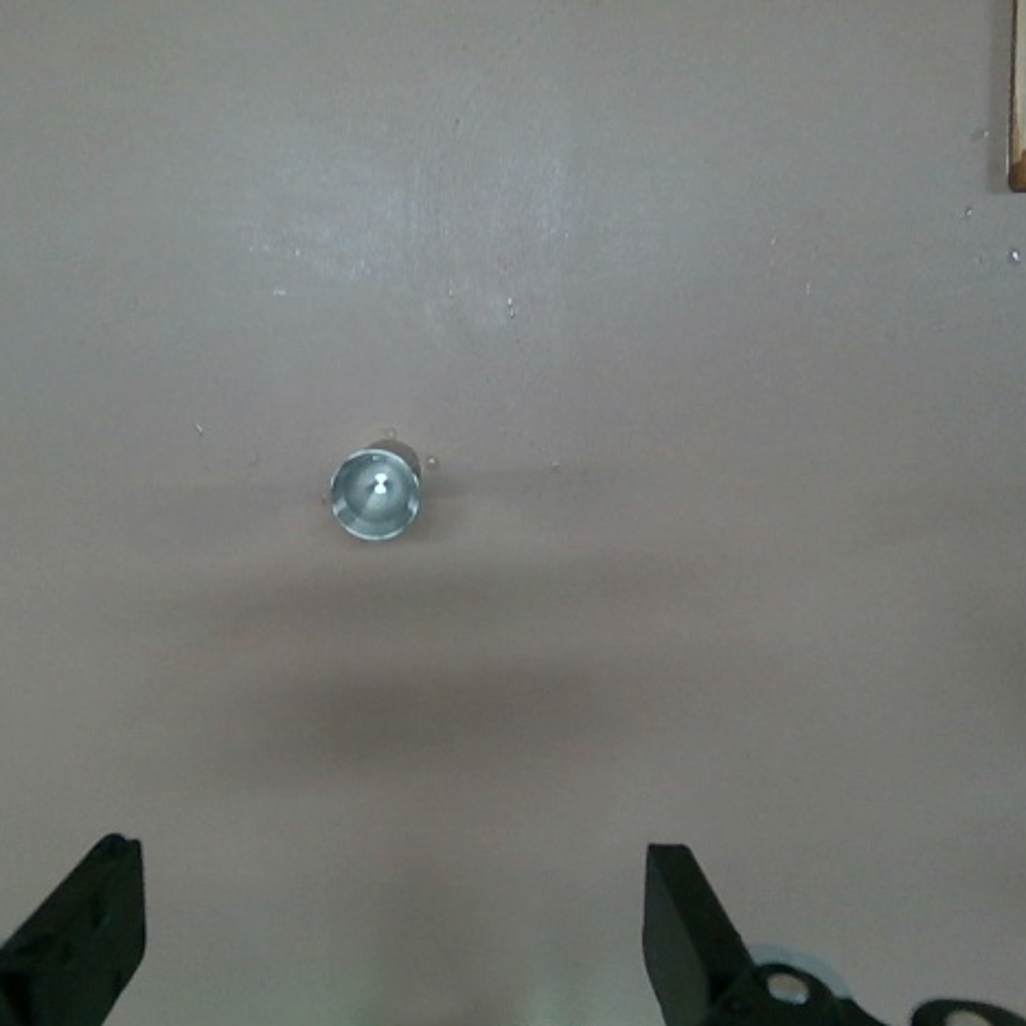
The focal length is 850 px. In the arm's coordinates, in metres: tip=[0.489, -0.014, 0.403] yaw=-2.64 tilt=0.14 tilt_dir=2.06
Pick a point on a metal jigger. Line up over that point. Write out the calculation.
Metal jigger: pixel (375, 492)
Where the gripper would land: (437, 488)
Gap right in the image ≈ -0.031 m
Gap up in the image ≈ 0.017 m
Image right, in the arm's axes = (cos(yaw), sin(yaw)) = (cos(-2.64), sin(-2.64)) = (-0.877, -0.481)
Image up, in the arm's axes = (-sin(yaw), cos(yaw)) = (0.481, -0.877)
Move = gap right × image right + gap up × image up = -0.031 × (-0.877, -0.481) + 0.017 × (0.481, -0.877) = (0.035, 0.000) m
New position = tip + move = (0.489, -0.014) + (0.035, 0.000) = (0.524, -0.014) m
Length of the move = √(0.035² + 0.000²) = 0.035 m
Lined up to begin with (within 0.02 m)? 0.035 ≥ 0.02, so no
